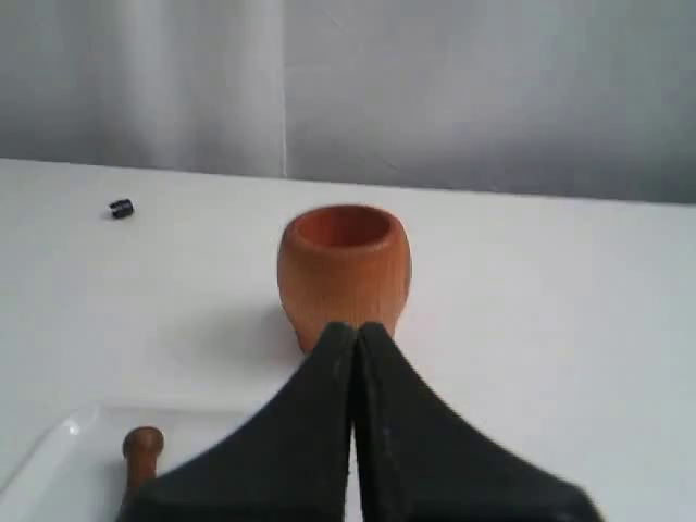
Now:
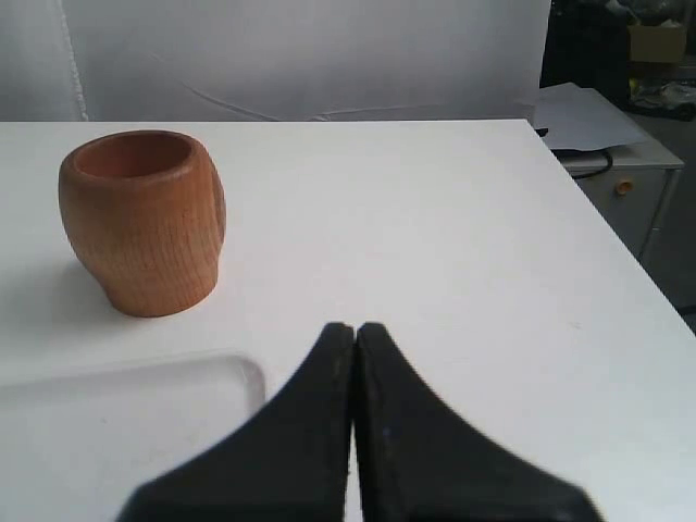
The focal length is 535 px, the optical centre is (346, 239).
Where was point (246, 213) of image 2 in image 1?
[422, 280]
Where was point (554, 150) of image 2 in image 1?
out of view
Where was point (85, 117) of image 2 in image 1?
[284, 174]
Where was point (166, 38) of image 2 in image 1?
[363, 111]
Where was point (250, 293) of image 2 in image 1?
[423, 360]
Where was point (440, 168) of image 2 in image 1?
[629, 256]
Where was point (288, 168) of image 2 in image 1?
[465, 239]
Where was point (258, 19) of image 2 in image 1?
[447, 95]
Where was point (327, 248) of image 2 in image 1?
[501, 327]
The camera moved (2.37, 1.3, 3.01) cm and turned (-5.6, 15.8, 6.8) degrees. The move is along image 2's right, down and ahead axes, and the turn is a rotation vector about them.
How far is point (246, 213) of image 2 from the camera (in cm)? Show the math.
Same point in image 1: (422, 280)
Lens distortion: small
With the camera's turn undone = (422, 280) rotated by (5.6, -15.8, -6.8) degrees = (275, 227)
Shift in x = 275 − 246 = 29 px
Pixels from centre = 275 − 346 = -71 px
Depth = (focal length × move right − pixels from centre × move ahead) / shift = (535 × 2.37 − (-71) × 3.01) / 29 = (1267.95 − (-213.71)) / 29 = 1481.66 / 29 = 51.1 cm
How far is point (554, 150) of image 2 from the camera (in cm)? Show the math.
Same point in image 1: out of view, so can't triangulate
Estimated depth ≈ 95.4 cm
